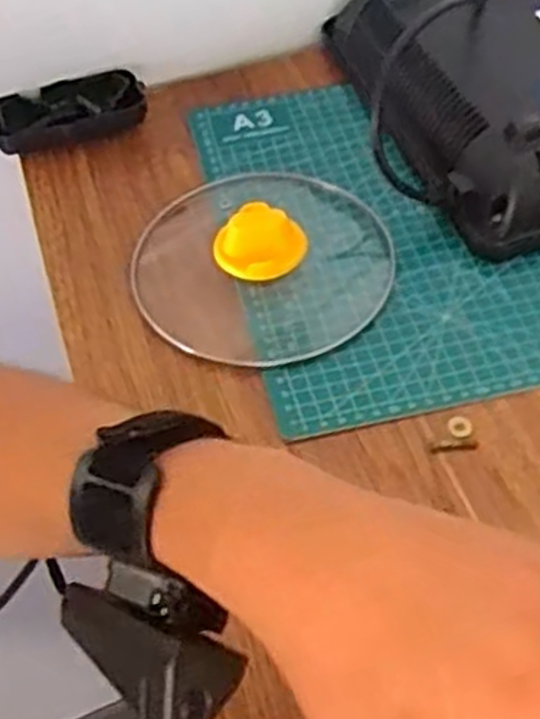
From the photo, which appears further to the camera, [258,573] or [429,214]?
[429,214]

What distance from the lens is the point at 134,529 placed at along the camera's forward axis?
295mm

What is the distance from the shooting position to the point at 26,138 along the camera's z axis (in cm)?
66.1

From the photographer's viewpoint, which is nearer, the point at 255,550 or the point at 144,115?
the point at 255,550

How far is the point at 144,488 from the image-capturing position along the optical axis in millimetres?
293

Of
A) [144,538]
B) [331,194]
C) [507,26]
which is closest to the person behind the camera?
[144,538]

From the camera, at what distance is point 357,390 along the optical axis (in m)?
0.519

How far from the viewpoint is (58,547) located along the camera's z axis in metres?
0.351

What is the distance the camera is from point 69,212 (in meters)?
0.649

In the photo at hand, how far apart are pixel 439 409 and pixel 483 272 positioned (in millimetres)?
108

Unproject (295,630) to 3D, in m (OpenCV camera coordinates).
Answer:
(0.007, 0.076, 0.268)

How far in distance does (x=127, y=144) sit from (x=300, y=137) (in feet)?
0.422

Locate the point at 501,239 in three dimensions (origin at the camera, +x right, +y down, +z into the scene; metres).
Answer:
(0.143, -0.074, 0.571)

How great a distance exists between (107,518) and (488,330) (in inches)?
12.10

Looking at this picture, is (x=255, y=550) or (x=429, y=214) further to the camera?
(x=429, y=214)

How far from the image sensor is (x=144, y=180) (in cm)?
66.4

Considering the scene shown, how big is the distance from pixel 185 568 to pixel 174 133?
465mm

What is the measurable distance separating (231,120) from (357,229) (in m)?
0.146

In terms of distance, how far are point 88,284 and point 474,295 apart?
0.796 feet

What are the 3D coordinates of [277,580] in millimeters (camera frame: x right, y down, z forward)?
(2, 63, 271)

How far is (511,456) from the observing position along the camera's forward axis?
1.610 ft

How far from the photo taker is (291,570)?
10.67 inches

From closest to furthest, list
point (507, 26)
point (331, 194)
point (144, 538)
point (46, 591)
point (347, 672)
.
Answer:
point (347, 672) → point (144, 538) → point (331, 194) → point (507, 26) → point (46, 591)
